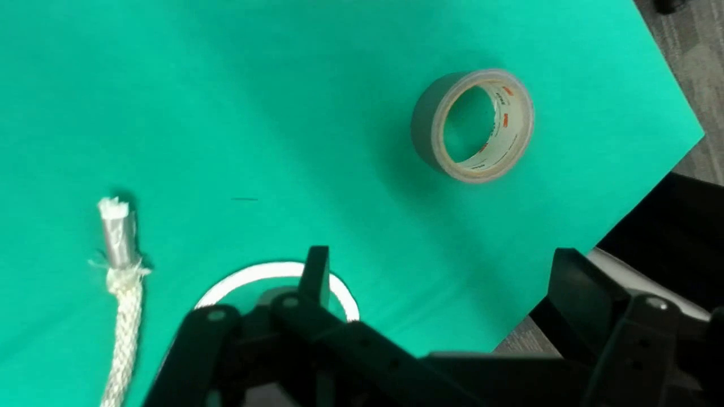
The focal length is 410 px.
Operator: I want the depth gap: how far behind the spot at pixel column 298, row 22 is the spot at pixel column 686, row 72? Roughly is fine.
Robot: 113 cm.
Operator: How much depth separates the spot at pixel column 549, row 263 from the floor at pixel column 701, row 51? Roughly is fine.
Robot: 97 cm.
Operator: Under 70 cm from the camera, the spot at pixel column 619, row 96? Reply YES or NO.
Robot: YES.
